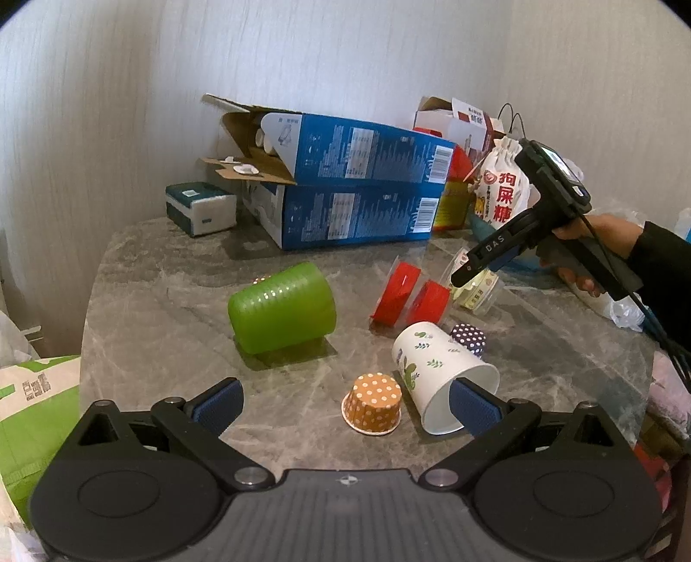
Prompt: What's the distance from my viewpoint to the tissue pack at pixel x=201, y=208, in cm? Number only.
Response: 46.1

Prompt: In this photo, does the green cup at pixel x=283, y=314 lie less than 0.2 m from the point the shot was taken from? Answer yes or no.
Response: no

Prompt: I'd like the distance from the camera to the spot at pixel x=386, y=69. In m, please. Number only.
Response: 0.628

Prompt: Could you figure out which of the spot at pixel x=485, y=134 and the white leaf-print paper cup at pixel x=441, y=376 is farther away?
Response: spot at pixel x=485, y=134

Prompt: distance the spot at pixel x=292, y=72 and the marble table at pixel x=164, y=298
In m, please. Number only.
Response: 0.524

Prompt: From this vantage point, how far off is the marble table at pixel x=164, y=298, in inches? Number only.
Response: 13.2

